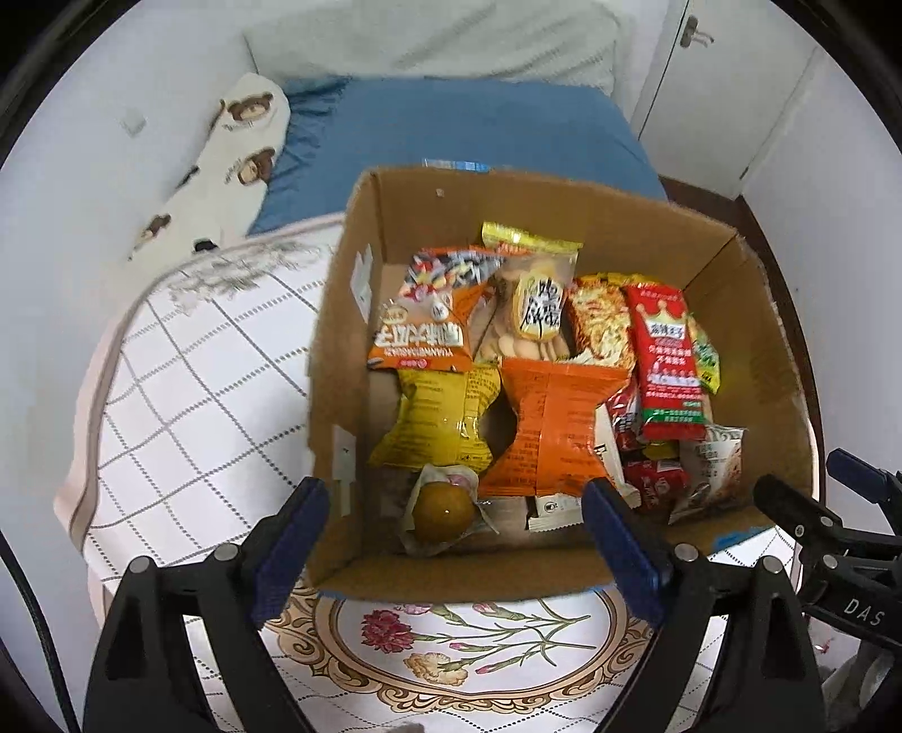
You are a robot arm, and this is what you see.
In this photo, which way should my eyes move to go from the small red packet near (671, 413) to the round yellow-brown snack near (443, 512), right or left? -> Left.
Taking horizontal pixel position as a number rising toward the right, does the small red packet near (671, 413) score higher than the round yellow-brown snack? -> Yes.
